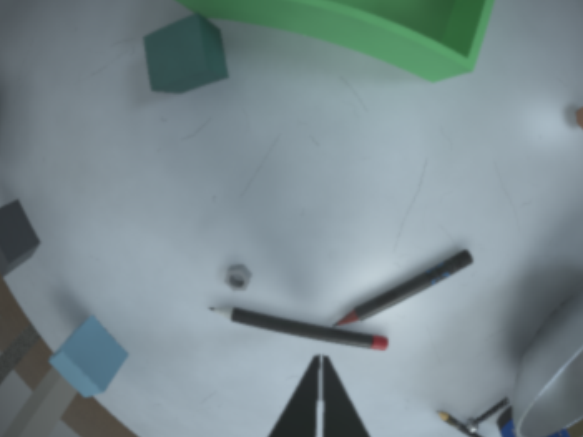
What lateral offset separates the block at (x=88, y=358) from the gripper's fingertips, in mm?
left 175

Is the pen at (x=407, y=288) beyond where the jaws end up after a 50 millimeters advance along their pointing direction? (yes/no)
No.

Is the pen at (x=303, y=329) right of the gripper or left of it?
left

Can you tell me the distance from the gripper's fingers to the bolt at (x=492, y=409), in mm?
197

